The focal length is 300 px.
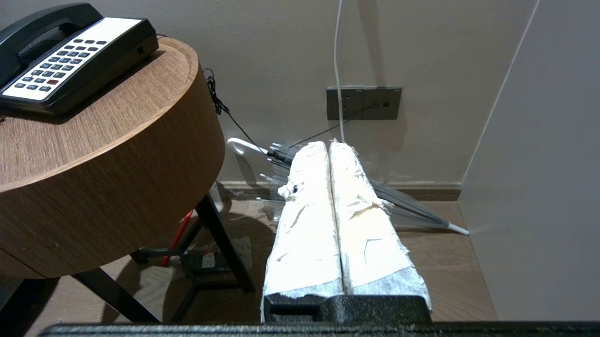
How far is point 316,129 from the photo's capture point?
80.2 cm

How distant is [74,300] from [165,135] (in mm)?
756

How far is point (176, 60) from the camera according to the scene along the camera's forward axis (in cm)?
47.5

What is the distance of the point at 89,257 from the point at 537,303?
738 mm

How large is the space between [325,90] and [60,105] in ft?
1.655

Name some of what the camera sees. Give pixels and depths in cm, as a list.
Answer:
- folded umbrella (406, 203): 85.2 cm

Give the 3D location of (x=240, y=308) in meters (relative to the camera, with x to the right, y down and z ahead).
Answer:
(-0.157, 0.353, 0.771)

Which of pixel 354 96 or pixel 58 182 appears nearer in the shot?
pixel 58 182

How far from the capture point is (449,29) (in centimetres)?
58.8

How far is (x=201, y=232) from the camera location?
94.6 centimetres

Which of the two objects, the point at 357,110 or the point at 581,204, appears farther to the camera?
the point at 357,110

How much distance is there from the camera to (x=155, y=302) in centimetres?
80.7

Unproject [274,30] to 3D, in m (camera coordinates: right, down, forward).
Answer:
(-0.054, -0.288, 0.614)

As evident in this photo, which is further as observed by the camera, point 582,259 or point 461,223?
point 461,223

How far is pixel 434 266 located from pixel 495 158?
0.320 m

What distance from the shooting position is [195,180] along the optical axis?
43.7 cm

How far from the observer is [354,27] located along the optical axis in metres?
0.598

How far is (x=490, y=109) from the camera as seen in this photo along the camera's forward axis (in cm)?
71.1
